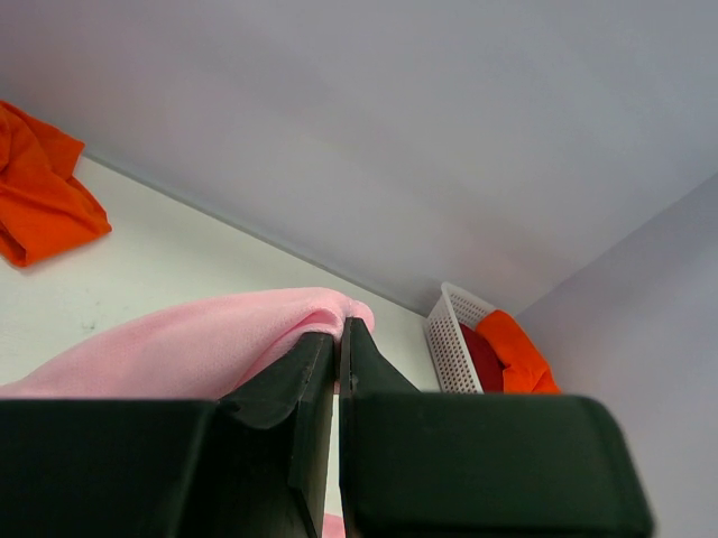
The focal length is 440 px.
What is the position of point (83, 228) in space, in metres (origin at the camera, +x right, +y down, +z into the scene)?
(-0.326, -0.057, 0.523)

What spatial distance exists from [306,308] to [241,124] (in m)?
0.593

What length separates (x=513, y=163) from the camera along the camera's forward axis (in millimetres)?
771

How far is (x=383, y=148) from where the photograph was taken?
2.370 feet

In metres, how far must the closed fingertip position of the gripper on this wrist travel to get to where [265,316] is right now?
0.025

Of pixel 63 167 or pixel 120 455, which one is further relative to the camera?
pixel 63 167

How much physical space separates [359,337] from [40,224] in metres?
0.510

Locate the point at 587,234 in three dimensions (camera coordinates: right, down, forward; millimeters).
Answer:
(489, -86, 915)

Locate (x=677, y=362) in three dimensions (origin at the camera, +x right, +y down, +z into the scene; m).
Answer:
(0.573, 0.155, 0.770)

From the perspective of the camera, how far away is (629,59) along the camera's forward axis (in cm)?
66.5

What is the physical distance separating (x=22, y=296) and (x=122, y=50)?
1.132 ft

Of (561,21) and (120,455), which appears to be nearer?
(120,455)

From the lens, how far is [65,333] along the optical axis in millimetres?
457

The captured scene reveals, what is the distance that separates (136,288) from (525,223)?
70.7 cm

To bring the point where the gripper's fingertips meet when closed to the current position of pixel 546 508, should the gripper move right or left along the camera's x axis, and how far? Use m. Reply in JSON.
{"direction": "right", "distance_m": 0.018}

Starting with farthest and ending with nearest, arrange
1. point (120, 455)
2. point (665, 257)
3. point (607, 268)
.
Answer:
1. point (607, 268)
2. point (665, 257)
3. point (120, 455)

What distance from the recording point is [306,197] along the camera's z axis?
2.522ft

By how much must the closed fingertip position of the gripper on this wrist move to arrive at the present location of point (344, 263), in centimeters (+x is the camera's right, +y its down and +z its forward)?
(-1.4, -4.1, 74.0)

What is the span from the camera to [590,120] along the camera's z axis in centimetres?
73.0

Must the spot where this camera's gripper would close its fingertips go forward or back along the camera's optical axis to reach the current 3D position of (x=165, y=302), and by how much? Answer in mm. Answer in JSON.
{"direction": "forward", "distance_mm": 416}

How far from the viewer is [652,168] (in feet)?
2.675

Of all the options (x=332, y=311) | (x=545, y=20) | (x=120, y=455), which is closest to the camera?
(x=120, y=455)

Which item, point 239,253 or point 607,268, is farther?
point 607,268

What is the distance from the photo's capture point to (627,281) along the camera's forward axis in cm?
89.7

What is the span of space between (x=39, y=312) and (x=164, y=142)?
326mm

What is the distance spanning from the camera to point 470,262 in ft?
3.054

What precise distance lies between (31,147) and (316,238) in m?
0.452
